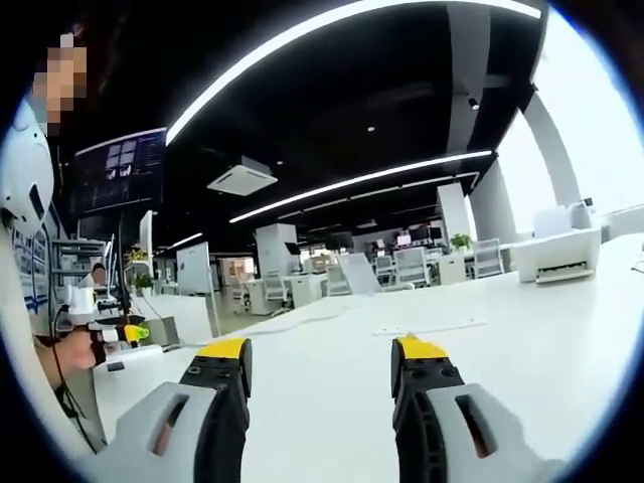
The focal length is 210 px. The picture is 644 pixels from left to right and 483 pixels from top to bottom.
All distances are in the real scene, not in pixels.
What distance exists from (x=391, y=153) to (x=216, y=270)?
15.042 feet

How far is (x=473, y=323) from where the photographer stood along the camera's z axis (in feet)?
1.246

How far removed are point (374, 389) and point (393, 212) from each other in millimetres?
5659

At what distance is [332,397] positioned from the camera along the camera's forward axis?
24.5 cm

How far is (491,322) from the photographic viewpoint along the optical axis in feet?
1.127

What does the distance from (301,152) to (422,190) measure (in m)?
3.486

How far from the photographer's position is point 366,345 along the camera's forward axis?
1.403ft

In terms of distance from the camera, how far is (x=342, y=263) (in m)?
1.481

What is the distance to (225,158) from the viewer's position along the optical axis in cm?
286.0

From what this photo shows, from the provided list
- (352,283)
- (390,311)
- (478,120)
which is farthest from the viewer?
(478,120)

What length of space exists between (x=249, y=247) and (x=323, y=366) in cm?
516.2

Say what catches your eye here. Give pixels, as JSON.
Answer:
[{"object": "wall screen", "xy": [121, 166]}]

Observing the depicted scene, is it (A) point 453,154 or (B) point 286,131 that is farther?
(A) point 453,154

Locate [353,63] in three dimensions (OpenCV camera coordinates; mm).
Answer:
(327, -1830, 1543)

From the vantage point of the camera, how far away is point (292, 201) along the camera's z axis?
4.769 metres

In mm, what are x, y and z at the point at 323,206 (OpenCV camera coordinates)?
(53, -920, 5107)

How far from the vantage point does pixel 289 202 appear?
4756mm

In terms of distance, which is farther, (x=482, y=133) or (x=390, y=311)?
(x=482, y=133)
